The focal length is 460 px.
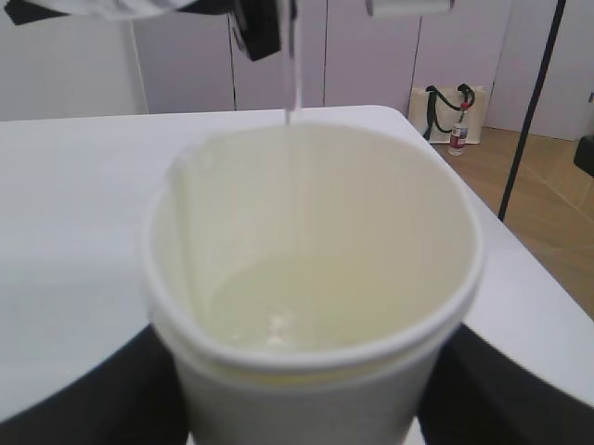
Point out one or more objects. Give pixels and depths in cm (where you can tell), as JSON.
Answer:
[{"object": "cup", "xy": [316, 279]}, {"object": "black pole", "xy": [534, 103]}, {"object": "bag", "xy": [445, 111], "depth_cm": 219.3}]

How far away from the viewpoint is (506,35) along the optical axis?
2.116 metres

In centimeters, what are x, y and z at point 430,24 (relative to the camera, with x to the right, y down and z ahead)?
(58.5, -80.4, 202.2)

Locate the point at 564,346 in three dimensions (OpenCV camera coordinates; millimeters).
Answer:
(127, 66, 219)

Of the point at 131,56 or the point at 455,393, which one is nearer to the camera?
the point at 455,393

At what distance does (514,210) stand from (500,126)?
786mm

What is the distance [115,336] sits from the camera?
0.723 feet

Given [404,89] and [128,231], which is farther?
[404,89]

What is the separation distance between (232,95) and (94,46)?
2.279 ft

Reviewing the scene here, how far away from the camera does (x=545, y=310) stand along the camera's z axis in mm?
239

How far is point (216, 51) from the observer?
1923 mm

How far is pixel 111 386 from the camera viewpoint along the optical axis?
77 millimetres

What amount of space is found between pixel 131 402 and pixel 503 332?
7.91 inches

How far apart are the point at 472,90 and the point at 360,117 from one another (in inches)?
75.50

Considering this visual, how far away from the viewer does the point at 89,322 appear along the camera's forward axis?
0.748ft

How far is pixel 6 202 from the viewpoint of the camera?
0.322 meters

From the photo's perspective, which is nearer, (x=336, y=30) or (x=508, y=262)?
(x=508, y=262)

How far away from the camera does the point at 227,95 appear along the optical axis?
2032 millimetres
